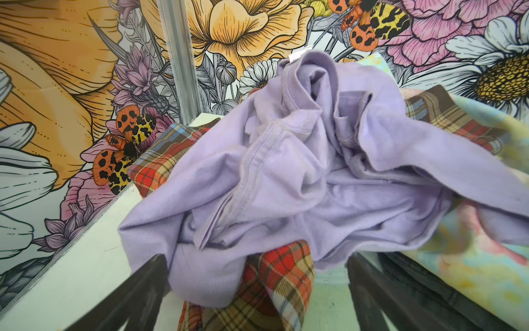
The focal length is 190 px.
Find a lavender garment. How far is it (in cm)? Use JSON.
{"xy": [265, 186], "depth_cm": 11.1}
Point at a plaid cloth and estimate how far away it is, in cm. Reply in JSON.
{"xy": [432, 107], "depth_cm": 24.4}
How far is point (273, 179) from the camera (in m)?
0.112
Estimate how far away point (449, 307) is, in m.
0.145
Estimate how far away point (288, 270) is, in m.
0.111
